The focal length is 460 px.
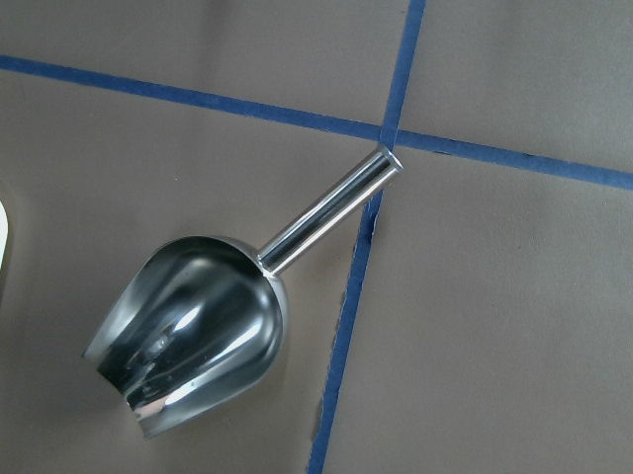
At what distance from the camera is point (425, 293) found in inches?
11.58

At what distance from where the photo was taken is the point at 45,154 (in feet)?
1.051

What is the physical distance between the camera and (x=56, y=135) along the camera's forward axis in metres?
0.320

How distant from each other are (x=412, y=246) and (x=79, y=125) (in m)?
0.243

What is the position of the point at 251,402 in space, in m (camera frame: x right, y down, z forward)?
(-0.044, 0.112, 0.306)

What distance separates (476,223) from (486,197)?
0.018 meters

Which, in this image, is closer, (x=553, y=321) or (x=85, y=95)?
(x=553, y=321)

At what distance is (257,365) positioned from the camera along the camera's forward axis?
279 mm

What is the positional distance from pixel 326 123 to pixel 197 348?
16.5 cm

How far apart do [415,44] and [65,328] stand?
1.001 ft

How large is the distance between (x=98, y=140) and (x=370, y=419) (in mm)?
264

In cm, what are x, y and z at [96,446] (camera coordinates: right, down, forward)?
(-15.4, 14.7, 31.7)

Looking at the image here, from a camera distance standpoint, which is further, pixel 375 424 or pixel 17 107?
pixel 17 107

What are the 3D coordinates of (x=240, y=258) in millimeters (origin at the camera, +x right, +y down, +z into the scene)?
(-45, 13, 270)

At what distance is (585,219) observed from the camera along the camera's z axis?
0.284 m

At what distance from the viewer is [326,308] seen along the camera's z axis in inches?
11.84

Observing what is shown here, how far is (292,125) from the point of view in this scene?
30.3cm

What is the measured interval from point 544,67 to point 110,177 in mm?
294

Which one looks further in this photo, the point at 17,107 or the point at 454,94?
the point at 17,107

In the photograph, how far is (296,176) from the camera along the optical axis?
302mm

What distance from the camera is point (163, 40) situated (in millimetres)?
312
